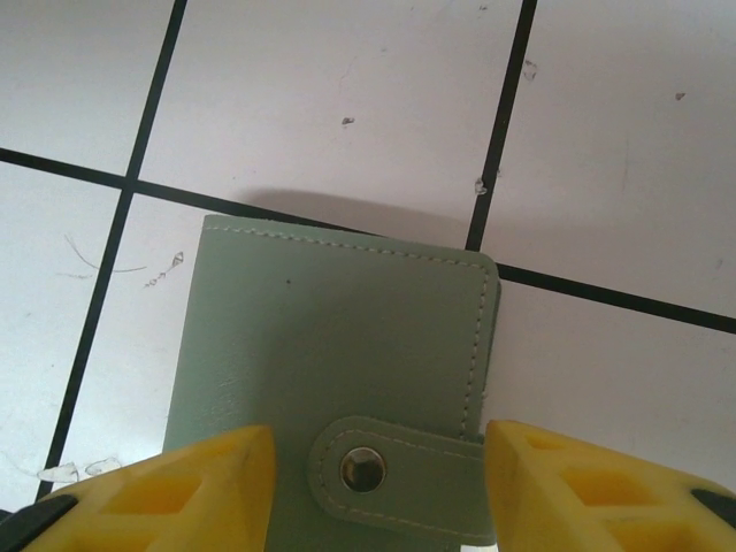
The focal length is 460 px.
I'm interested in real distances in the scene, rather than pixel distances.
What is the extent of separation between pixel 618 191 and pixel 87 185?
0.490 ft

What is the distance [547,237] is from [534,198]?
11mm

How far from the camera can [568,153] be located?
0.399ft

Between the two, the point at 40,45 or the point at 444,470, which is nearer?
the point at 444,470

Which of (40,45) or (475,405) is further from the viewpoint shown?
(40,45)

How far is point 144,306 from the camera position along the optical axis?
0.128 metres

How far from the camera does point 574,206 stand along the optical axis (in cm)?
12.1

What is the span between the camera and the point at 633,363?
0.382 ft

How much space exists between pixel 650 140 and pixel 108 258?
0.154m

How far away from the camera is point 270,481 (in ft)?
0.300

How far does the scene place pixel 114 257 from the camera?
0.130 meters

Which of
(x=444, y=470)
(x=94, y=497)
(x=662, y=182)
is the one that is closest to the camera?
(x=94, y=497)

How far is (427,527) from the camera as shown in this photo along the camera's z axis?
98mm

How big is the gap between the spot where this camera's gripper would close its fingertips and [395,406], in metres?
0.012

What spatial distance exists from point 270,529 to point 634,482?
7.5 cm

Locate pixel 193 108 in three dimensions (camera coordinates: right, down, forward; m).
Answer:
(-0.051, -0.050, 0.131)

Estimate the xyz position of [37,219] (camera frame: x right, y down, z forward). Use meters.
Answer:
(-0.097, -0.018, 0.133)

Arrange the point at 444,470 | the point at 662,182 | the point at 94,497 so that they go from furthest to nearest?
1. the point at 662,182
2. the point at 444,470
3. the point at 94,497

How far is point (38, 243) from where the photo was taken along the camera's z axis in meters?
0.132

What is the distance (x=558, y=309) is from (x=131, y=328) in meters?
0.117

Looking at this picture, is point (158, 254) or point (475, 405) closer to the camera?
point (475, 405)

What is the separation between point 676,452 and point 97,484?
0.422ft

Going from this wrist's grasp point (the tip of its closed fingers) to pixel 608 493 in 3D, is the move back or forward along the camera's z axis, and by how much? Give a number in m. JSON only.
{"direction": "back", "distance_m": 0.022}

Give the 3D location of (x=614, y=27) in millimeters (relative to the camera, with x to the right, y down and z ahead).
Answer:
(68, -70, 123)

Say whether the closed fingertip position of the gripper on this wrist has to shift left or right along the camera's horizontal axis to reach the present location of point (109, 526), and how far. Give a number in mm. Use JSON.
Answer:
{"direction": "left", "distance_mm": 35}

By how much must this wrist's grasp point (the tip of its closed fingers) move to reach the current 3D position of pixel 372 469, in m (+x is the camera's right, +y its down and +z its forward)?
(-0.001, 0.007, 0.006)

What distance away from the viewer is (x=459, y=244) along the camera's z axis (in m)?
0.122
